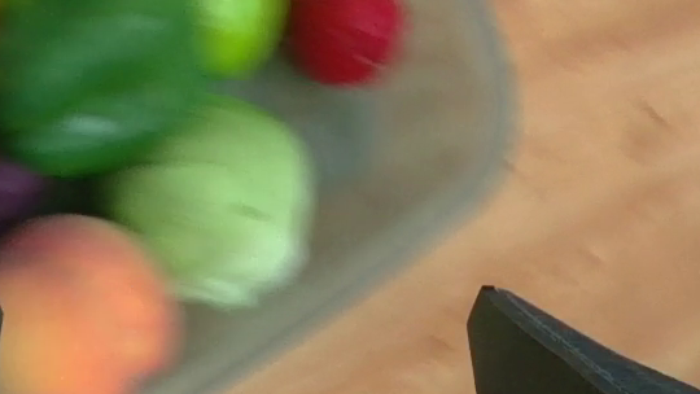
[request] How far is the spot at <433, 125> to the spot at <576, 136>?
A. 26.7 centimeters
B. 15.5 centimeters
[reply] B
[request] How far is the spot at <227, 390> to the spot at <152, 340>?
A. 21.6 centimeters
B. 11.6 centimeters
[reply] B
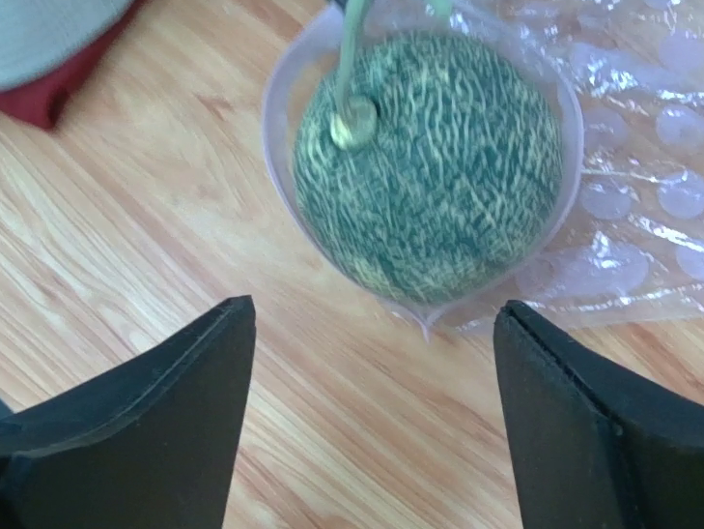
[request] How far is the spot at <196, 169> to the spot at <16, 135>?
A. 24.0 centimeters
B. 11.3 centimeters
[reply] B
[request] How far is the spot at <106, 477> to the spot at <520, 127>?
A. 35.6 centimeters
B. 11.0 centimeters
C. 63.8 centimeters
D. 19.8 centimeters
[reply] D
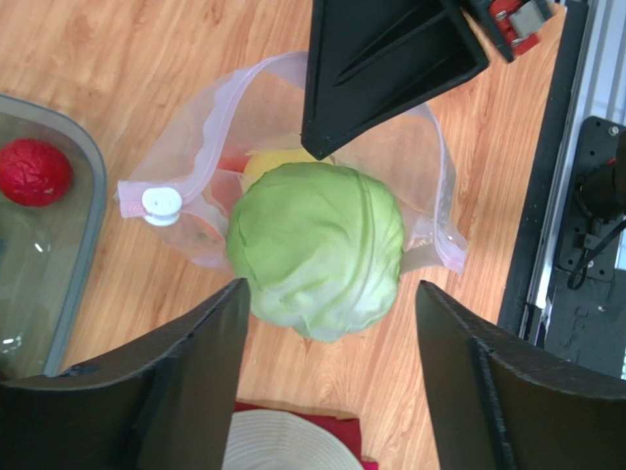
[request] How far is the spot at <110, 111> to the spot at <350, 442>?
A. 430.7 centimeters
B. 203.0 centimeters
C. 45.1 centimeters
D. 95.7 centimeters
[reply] C
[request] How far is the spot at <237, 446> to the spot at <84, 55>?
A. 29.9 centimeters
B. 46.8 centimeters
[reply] B
